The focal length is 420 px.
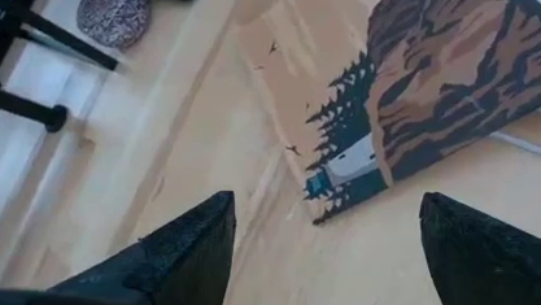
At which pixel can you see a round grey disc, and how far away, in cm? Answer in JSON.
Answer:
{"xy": [113, 9], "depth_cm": 36.5}

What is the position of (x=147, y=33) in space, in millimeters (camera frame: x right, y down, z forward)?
(-116, -112, 393)

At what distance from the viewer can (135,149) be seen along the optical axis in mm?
358

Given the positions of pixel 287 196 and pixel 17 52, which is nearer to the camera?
pixel 287 196

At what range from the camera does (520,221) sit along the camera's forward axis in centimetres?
21.2

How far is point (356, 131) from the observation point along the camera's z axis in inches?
9.84

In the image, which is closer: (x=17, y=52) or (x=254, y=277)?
(x=254, y=277)

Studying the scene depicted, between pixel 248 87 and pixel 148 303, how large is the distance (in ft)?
0.883

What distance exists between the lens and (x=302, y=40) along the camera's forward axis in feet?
0.925

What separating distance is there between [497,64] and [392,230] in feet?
0.346

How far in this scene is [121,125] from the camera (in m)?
0.375

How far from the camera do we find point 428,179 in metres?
0.239

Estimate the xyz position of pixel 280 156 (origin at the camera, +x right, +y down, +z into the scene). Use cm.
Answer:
(0.7, 0.3, 28.9)

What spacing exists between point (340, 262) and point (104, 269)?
0.201 metres

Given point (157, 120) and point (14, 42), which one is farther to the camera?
point (14, 42)

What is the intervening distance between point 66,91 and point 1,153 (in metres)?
0.105

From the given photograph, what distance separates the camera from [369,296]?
238 millimetres

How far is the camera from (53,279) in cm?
36.2
